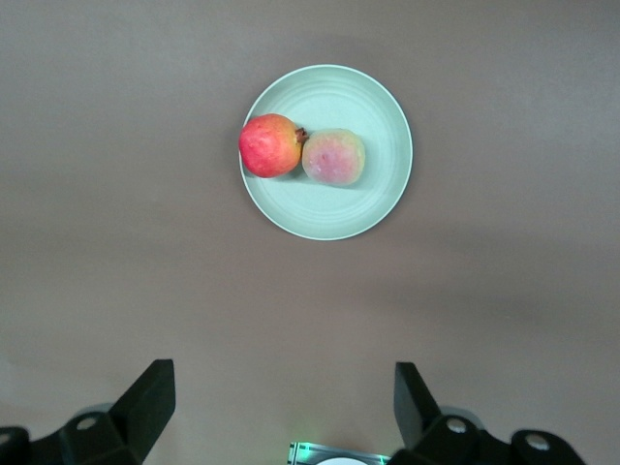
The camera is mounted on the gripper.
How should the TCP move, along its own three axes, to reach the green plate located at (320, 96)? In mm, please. 24 right / 201 up / 352 forward
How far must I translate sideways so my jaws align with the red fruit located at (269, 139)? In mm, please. 36 left
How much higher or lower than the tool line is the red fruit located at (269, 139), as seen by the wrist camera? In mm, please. 136 up
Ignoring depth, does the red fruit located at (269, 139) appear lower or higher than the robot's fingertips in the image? higher
